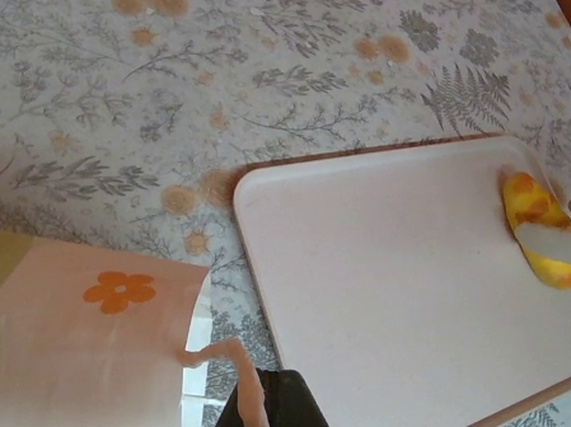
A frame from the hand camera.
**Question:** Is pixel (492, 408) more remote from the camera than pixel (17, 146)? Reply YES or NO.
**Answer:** YES

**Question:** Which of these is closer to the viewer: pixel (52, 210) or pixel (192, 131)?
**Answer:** Pixel (52, 210)

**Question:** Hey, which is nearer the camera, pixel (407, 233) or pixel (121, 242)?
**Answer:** Pixel (121, 242)

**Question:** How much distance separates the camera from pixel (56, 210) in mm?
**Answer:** Around 365 millimetres

